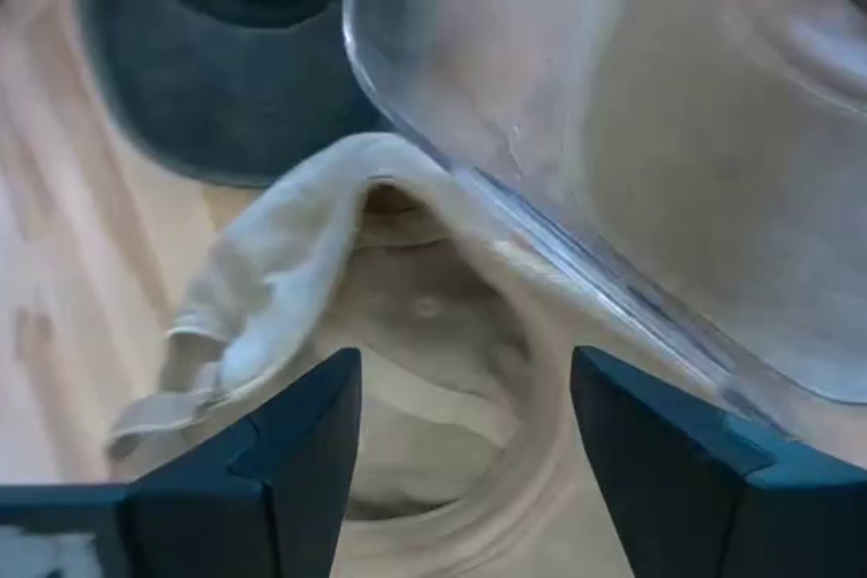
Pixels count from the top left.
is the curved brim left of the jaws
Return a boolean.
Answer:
True
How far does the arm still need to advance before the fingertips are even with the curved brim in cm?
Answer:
15.7 cm.
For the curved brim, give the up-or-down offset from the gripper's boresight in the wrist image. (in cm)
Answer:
Up 5.5 cm.
